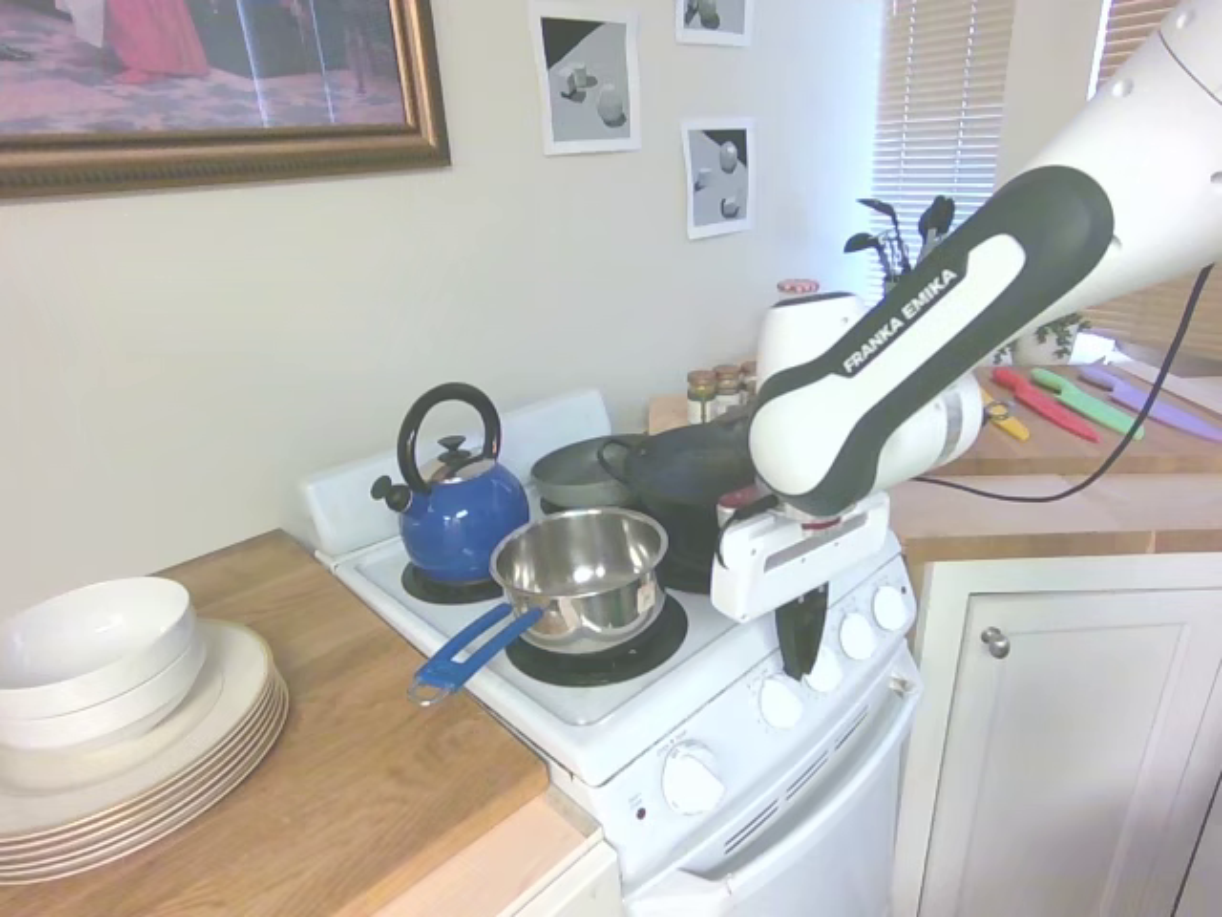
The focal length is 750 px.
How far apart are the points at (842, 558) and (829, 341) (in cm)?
21.5
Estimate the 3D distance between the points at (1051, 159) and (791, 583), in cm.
37.6
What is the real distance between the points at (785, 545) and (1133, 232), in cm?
34.3
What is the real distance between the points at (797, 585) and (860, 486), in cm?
19.8
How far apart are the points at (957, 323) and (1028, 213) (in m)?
0.060
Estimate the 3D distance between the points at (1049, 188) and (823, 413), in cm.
16.3
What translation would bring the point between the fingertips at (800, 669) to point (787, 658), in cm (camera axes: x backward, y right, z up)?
0.4, -1.4, 1.2
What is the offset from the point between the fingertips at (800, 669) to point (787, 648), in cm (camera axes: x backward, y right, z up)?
1.1, -1.5, 2.3
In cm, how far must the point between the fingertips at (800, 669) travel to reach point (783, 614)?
6.9
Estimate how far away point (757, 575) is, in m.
0.606
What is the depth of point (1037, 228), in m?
0.356
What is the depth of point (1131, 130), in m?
0.343
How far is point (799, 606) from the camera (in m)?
0.662
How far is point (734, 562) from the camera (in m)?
0.598
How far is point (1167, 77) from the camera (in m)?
0.333
